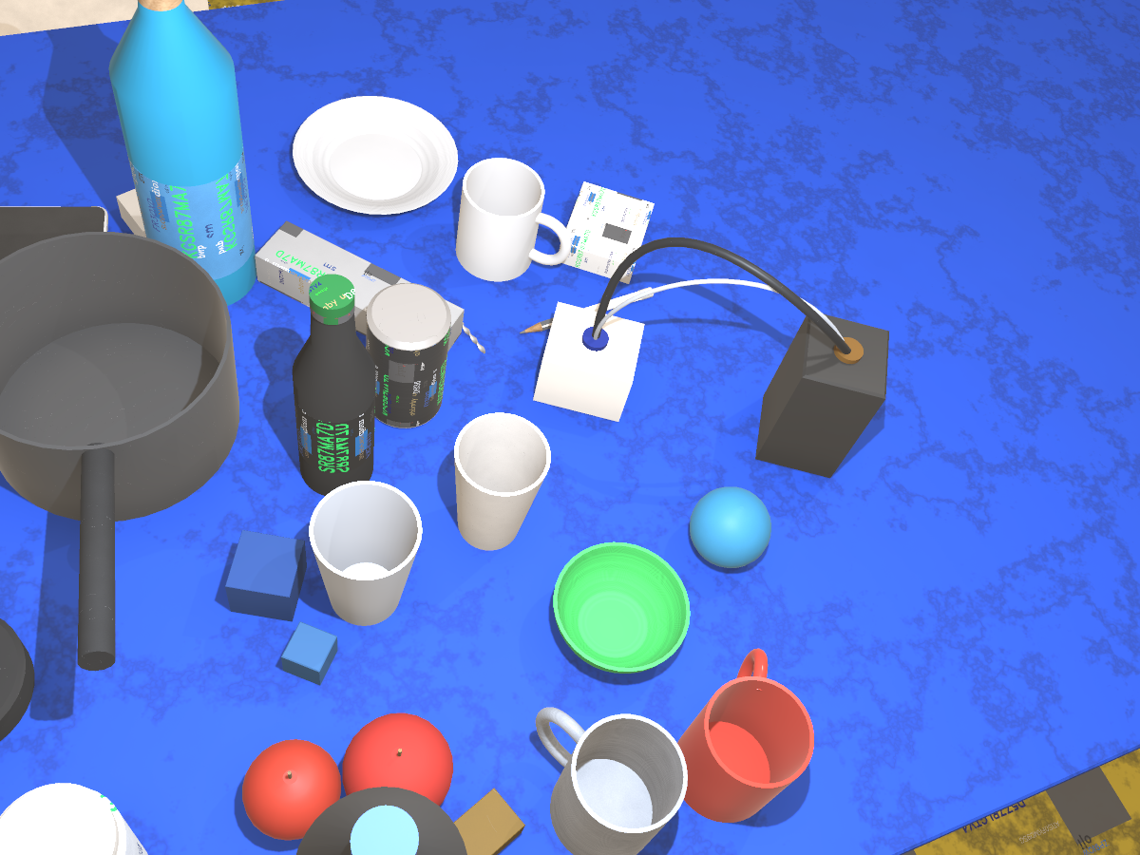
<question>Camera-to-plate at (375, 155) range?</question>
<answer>Looks like 1142 millimetres.</answer>
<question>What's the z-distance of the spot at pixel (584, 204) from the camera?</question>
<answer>Around 1118 millimetres.</answer>
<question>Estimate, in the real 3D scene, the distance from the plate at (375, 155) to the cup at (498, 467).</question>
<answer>approx 396 millimetres</answer>
